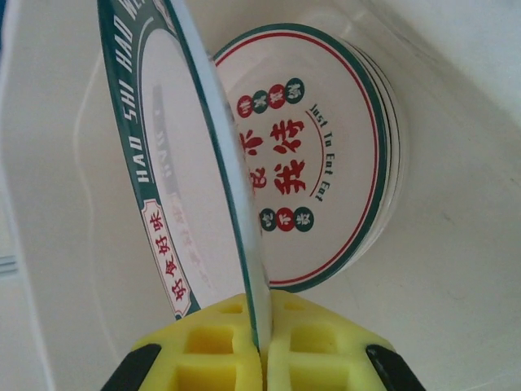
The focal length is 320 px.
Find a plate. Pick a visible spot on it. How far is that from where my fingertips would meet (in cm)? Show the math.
Where the fingertips would meet: pixel (263, 309), depth ≈ 9.4 cm
Plate: pixel (303, 95), depth ≈ 21.0 cm
Ahead = object depth − fingertip depth = 21.0 − 9.4 = 11.6 cm
Right of the fingertips ≈ 2.8 cm
Down from the fingertips ≈ -9.9 cm
Straight-line distance = √(ahead² + right² + down²) = √(11.6² + 2.8² + (-9.9)²) = 15.5 cm
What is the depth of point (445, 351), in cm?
20.2
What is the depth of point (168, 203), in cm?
18.4
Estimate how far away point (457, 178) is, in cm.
19.4
